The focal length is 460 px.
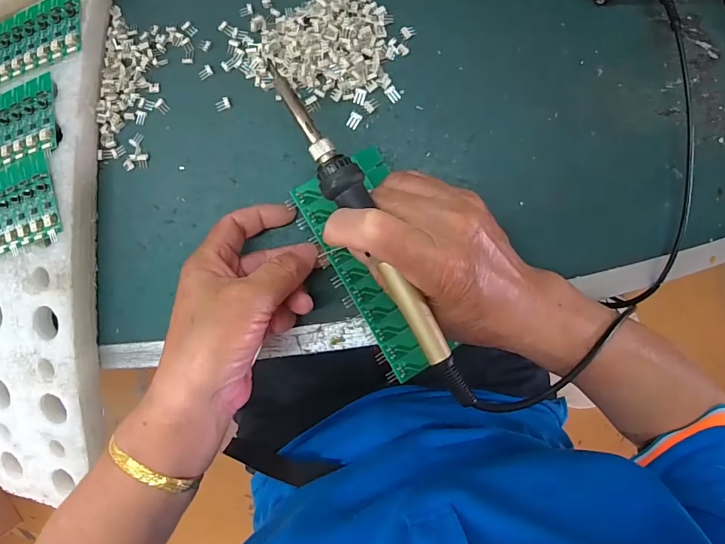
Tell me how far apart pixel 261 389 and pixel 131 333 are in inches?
7.93

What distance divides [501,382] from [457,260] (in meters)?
0.302

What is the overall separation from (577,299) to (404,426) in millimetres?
192

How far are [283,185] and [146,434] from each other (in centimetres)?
18.0

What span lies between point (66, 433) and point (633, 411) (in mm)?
413

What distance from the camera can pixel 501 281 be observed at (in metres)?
0.236

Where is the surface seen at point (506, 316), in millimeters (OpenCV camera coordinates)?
(78, 24, 239)

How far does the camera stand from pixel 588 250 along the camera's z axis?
301 mm

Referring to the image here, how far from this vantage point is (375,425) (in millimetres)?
398

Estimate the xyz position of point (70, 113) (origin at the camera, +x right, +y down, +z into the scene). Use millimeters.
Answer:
(-202, -111, 263)

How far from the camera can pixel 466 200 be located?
238 millimetres

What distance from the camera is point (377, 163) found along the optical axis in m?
0.294

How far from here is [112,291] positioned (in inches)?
12.03

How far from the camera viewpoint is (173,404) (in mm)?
205

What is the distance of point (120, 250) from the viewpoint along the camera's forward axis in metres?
0.302

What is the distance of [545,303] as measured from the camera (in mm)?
252

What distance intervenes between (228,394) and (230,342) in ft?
0.105

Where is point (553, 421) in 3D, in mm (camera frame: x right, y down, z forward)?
(211, 160, 447)
